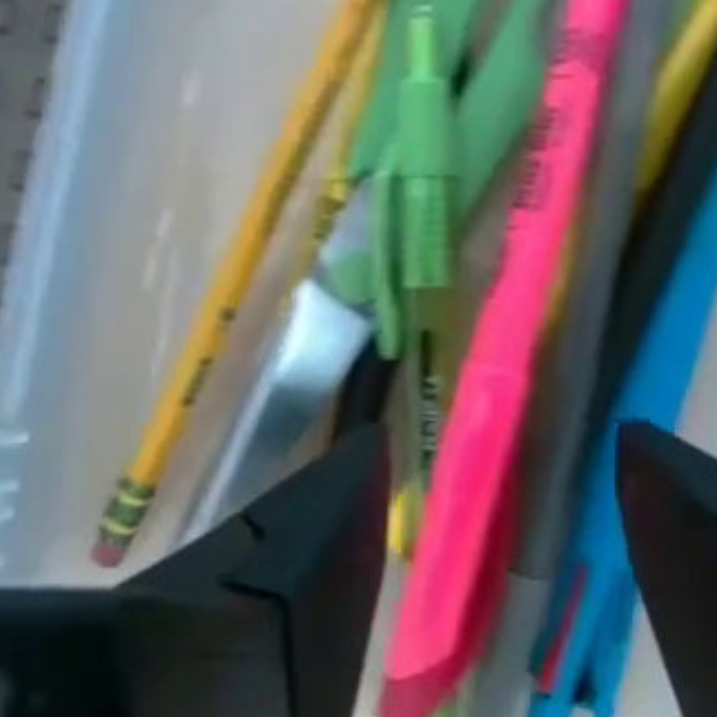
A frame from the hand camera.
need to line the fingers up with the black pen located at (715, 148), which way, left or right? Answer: right
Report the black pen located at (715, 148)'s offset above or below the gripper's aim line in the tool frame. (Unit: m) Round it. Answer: 0.04 meters up
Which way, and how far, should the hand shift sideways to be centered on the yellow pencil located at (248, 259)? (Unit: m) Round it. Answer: 0.05 meters left
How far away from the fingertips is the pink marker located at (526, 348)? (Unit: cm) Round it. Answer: around 2 centimeters
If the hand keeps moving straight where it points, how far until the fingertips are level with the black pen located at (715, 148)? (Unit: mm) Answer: around 35 millimeters
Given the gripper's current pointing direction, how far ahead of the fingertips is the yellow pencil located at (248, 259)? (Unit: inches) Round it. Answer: around 2 inches
